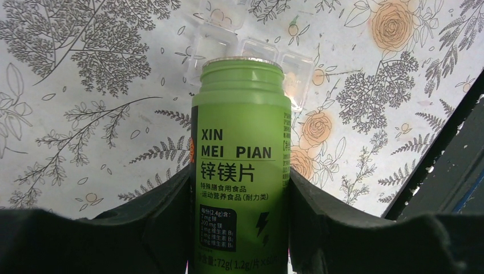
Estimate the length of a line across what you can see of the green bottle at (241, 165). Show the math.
True span ≈ 4.4 cm
Opposite edges: (191, 164), (289, 166)
Span in pixels = √((289 - 191)² + (166 - 164)²) = 98 px
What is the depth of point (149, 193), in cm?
9.6
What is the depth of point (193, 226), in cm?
11.0
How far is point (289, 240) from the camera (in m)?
0.12
